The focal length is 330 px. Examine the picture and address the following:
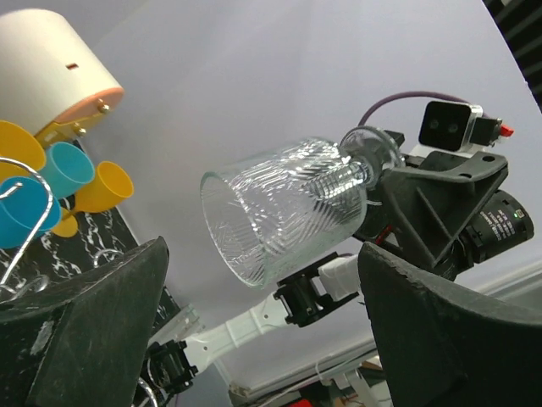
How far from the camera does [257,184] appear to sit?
0.151 m

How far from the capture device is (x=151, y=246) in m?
0.133

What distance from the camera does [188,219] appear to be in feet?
2.874

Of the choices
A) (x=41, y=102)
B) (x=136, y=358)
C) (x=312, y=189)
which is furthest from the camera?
(x=41, y=102)

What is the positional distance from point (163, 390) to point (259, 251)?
55.6cm

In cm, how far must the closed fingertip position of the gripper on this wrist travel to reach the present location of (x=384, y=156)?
10.2

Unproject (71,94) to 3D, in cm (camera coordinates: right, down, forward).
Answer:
(-32.7, -18.8, 55.5)

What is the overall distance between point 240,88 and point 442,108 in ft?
1.907

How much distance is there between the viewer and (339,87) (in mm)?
735

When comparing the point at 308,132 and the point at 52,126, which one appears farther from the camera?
the point at 308,132

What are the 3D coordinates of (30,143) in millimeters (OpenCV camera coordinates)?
(-361, -96, 505)

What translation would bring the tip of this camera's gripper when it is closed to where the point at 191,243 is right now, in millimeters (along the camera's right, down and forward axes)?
(-192, 82, 734)

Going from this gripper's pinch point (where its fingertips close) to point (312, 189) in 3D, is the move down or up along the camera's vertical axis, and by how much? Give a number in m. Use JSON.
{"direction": "up", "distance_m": 0.027}

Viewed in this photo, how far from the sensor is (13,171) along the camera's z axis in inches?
17.96

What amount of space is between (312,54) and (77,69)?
475 mm

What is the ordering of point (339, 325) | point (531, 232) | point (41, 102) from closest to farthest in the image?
point (531, 232) < point (41, 102) < point (339, 325)

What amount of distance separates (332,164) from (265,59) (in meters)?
0.683

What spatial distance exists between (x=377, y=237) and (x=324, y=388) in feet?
2.340

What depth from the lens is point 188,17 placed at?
2.668 feet

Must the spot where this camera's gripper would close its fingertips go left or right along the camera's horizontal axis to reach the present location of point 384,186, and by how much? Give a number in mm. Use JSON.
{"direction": "right", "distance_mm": 68}

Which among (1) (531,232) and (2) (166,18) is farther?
(2) (166,18)

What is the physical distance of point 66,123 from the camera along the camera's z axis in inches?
22.97

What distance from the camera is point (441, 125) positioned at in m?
0.295

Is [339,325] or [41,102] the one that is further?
[339,325]

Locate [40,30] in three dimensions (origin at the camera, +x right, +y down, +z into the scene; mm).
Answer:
(-372, -290, 543)

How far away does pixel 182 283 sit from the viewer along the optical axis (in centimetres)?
90.6

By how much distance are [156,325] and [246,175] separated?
2.380ft
